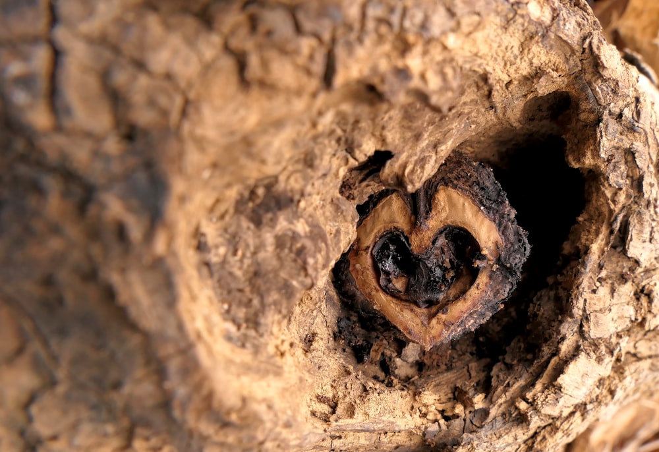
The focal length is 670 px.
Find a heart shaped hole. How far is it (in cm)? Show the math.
Location: (428, 267)
Edge pixels: (375, 269), (483, 261)
Span in pixels = sqrt((483 - 375)**2 + (269 - 261)**2) = 108 px
Real span ~ 1.9 cm
Depth = focal length * real span / span in pixels = 670 * 1.9 / 108 = 11.8 cm
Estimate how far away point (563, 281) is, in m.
0.120
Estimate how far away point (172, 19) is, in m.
0.079
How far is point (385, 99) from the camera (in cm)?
8.5
